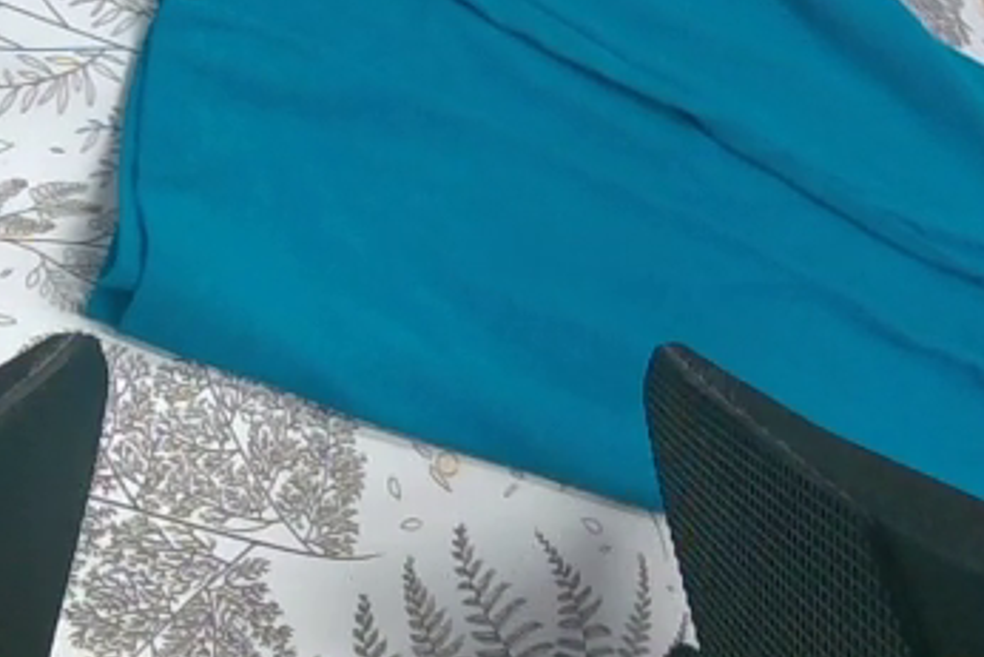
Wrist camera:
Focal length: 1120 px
Q1. Work out how far left or right the teal cloth located at (507, 109) is from the claw.
A1. 4.2 cm right.

Q2. Tool tip moves 30 cm along its heading. Still short of the teal cloth located at (507, 109) afterwards?
A2. No.

